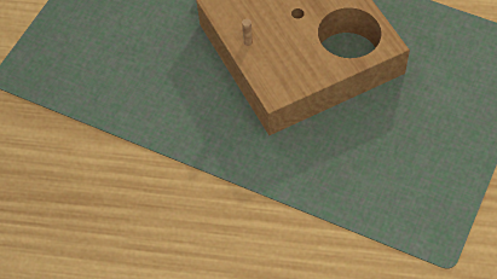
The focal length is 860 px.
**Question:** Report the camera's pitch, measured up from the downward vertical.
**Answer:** ~32 degrees

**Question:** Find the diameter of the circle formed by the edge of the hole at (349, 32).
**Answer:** ~50 millimetres

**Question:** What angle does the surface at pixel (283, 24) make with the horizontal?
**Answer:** ~0 degrees

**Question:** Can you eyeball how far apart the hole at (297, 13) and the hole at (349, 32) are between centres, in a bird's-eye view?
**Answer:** ~45 millimetres

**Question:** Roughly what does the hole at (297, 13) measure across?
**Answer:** ~11 millimetres

